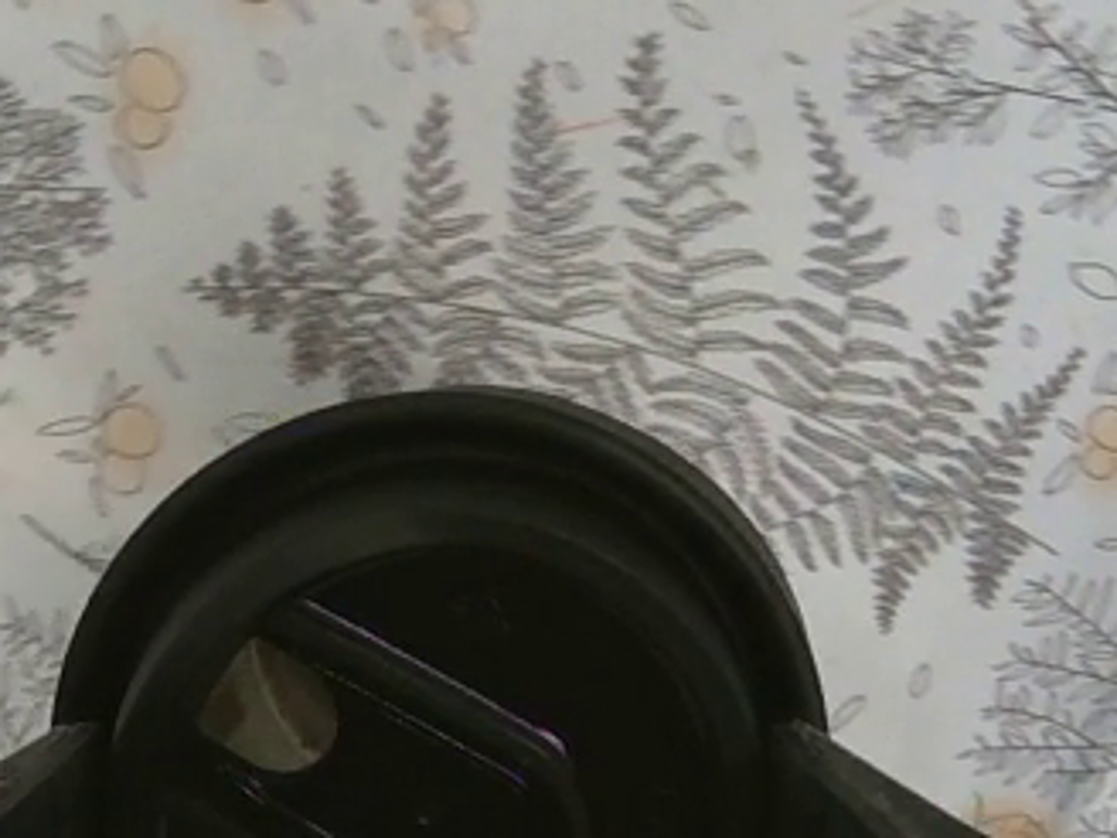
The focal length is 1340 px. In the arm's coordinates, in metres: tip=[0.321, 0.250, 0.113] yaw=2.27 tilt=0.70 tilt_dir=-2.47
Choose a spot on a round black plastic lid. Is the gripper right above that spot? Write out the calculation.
Round black plastic lid: pixel (437, 672)
Where the gripper would land: (431, 755)
Error right in the image: about 0.001 m
Error up in the image: about 0.010 m
Image right, in the arm's axes = (cos(yaw), sin(yaw)) = (cos(2.27), sin(2.27)) = (-0.644, 0.765)
Image up, in the arm's axes = (-sin(yaw), cos(yaw)) = (-0.765, -0.644)
Move = error right * image right + error up * image up = 0.001 * (-0.644, 0.765) + 0.010 * (-0.765, -0.644) = (-0.008, -0.006) m
New position = tip + move = (0.321, 0.250) + (-0.008, -0.006) = (0.313, 0.244) m
Distance to move = sqrt((-0.008)^2 + (-0.006)^2) = 0.010 m
Lined up (within 0.02 m)? 0.010 < 0.02, so yes
